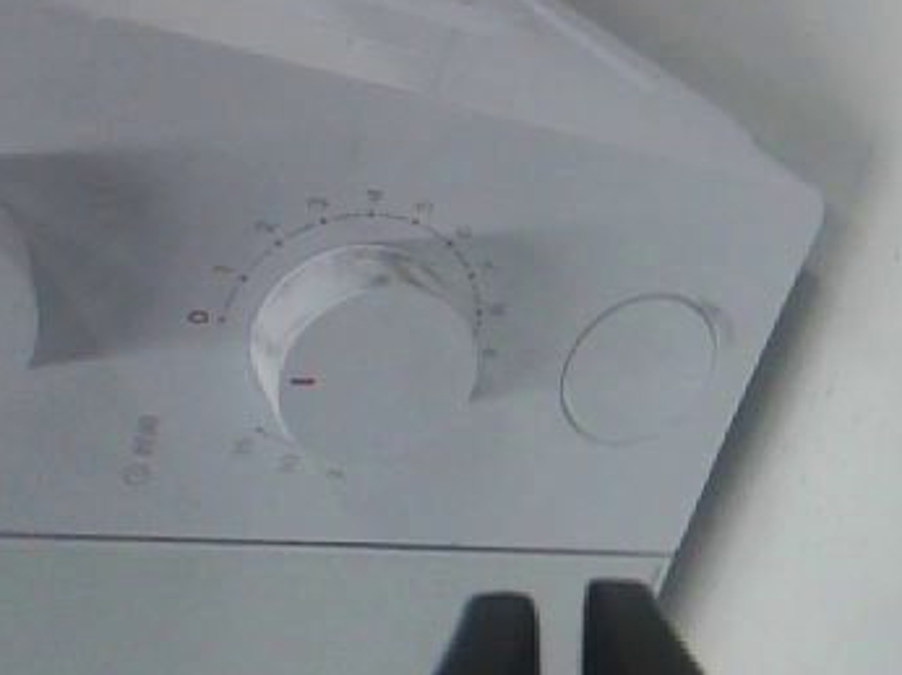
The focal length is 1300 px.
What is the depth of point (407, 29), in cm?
26.6
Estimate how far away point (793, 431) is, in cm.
28.3
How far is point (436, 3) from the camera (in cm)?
31.0
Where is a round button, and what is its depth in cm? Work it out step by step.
Location: (642, 363)
Endpoints: (578, 429), (699, 307)
Size in pixels = √((699 − 578)² + (429 − 307)²) = 172 px
Physical size ≈ 3.4 cm
Distance = focal length × physical size ÷ size in pixels = 1300 × 3.4 ÷ 172 = 25.7 cm
